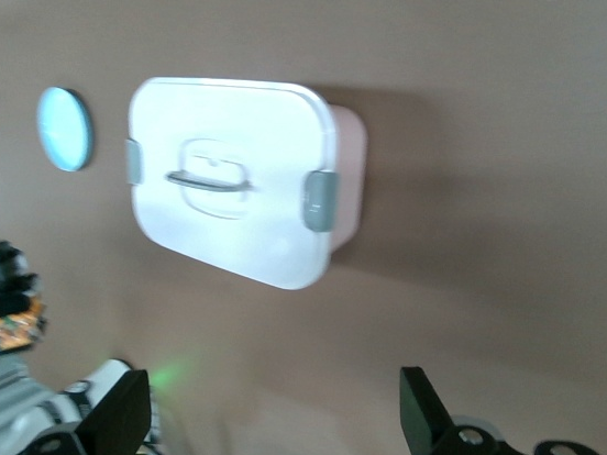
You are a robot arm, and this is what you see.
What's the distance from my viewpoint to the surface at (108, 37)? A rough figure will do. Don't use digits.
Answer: Eighty-three centimetres
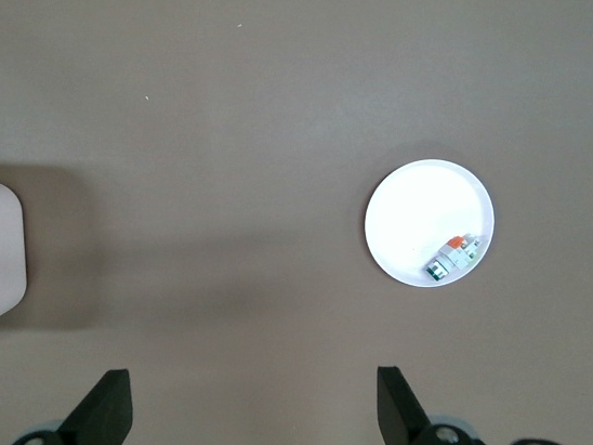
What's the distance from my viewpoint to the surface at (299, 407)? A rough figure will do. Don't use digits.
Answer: Sixty-six centimetres
